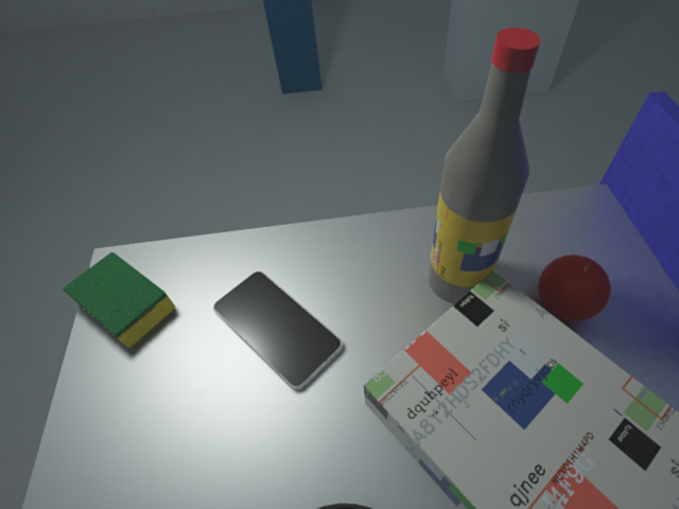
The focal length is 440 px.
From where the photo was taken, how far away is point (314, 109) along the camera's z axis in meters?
1.908

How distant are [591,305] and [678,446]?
0.145 meters

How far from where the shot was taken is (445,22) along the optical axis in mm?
2298

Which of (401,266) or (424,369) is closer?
(424,369)

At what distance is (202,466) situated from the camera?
434mm

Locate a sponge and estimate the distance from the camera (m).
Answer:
(120,298), 0.516 m

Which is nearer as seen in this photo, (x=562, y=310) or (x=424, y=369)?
(x=424, y=369)

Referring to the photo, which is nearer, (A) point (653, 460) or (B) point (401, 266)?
(A) point (653, 460)

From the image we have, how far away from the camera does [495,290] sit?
45.6 centimetres

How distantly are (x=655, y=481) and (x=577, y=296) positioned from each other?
0.176 metres

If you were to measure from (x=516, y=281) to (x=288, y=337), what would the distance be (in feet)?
0.926

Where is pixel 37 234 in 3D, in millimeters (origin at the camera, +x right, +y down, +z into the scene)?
(-1008, -66, 1585)

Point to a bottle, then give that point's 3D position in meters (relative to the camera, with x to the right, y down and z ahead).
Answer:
(484, 175), at (0.121, -0.066, 0.357)

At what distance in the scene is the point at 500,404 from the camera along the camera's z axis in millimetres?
386

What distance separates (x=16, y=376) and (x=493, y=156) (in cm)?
141.8

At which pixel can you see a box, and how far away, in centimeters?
(546,419), 37.4 centimeters

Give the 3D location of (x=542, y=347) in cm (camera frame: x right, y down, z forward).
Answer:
(20.0, 9.1, 41.4)

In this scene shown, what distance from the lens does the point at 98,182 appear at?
1.721 m

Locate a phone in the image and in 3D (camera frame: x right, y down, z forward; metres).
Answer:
(278,329), at (-0.067, 0.084, 0.505)

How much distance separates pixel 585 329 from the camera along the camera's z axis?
1.570ft

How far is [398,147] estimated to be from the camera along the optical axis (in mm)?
1724
